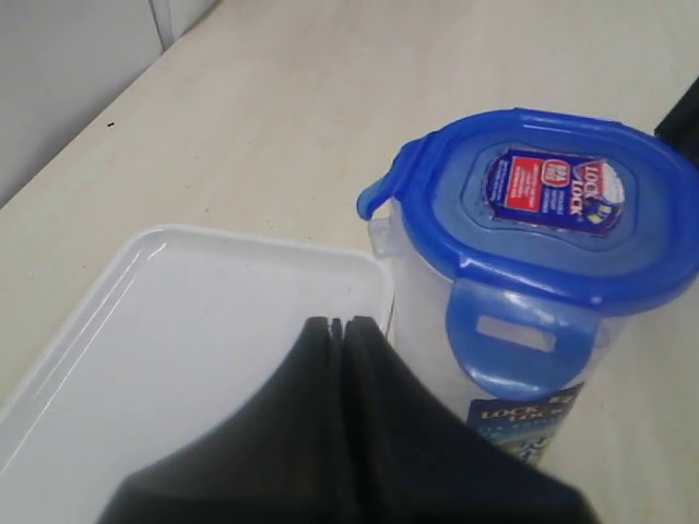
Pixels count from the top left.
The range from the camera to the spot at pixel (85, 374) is 32.0 centimeters.
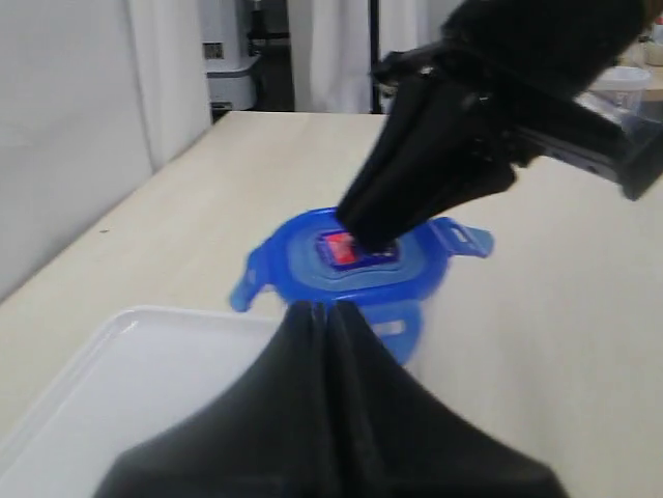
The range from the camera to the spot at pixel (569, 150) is 18.9 centimeters.
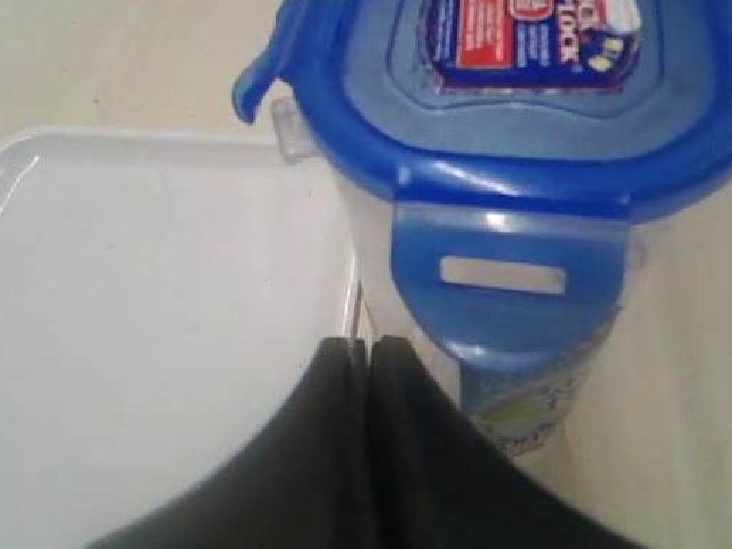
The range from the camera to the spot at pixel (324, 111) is 11.5 centimeters.
